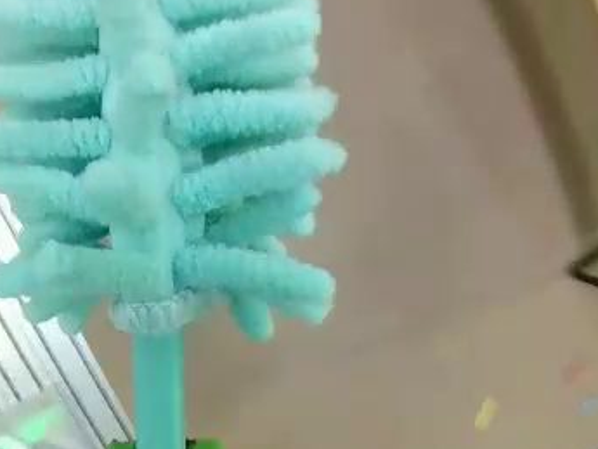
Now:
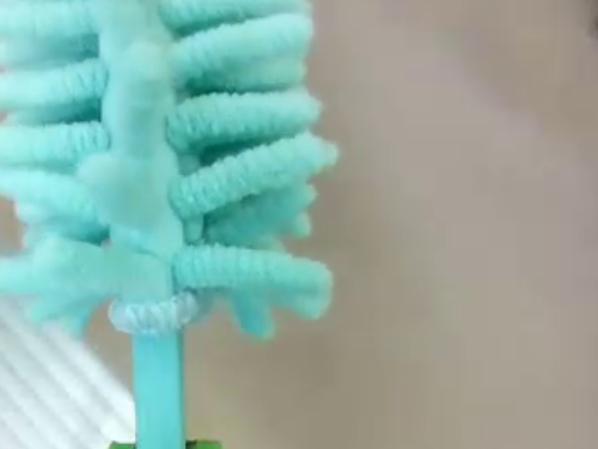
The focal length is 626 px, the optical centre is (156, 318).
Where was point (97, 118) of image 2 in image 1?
moved
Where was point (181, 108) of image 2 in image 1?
moved
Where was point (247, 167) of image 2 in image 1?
moved
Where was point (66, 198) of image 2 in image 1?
moved
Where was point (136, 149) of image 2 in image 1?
moved
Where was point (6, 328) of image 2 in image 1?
out of view
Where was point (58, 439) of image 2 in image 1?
out of view
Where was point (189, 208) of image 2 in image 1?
moved
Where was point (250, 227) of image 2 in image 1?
moved
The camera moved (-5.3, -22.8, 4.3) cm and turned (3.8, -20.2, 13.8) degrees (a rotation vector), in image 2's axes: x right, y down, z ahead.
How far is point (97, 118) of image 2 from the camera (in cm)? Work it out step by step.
Same point in image 1: it moved, so can't triangulate
Estimated depth ~ 10.5 cm
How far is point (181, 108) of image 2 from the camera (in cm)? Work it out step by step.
Same point in image 1: it moved, so can't triangulate
Estimated depth ~ 9.8 cm
